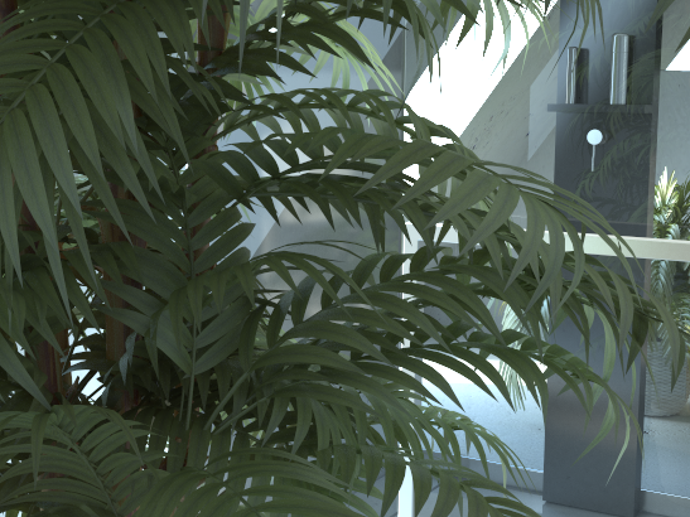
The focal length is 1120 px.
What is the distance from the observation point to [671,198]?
6.13ft

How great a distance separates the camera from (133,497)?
0.86 meters

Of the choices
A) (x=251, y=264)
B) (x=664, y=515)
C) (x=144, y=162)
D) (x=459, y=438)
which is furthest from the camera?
(x=459, y=438)

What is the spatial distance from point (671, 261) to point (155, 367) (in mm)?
1282

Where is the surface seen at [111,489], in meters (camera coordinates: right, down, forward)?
(-0.19, 0.19, 0.90)

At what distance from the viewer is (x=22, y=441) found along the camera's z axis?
84cm

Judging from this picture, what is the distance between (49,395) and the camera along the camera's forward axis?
88cm

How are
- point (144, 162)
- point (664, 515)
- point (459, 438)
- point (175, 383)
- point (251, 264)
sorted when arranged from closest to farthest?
point (144, 162)
point (251, 264)
point (175, 383)
point (664, 515)
point (459, 438)

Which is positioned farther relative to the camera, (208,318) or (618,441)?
(618,441)

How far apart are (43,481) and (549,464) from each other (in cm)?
136

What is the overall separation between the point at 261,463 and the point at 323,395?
9 centimetres

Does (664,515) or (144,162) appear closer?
(144,162)

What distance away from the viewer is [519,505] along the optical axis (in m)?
0.82

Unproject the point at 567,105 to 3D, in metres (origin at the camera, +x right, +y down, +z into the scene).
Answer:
(0.39, -0.27, 1.94)

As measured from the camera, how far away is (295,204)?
2.25 meters

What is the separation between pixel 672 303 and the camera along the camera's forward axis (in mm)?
1890

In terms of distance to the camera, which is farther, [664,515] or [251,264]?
[664,515]

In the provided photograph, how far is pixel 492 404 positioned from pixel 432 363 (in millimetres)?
139

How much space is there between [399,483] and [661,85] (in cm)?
124

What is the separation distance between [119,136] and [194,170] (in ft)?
0.80

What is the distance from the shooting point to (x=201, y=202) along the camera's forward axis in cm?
95

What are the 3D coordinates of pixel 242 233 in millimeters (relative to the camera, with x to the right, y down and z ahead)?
(-84, -20, 914)

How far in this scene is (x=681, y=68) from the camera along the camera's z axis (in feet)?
6.03
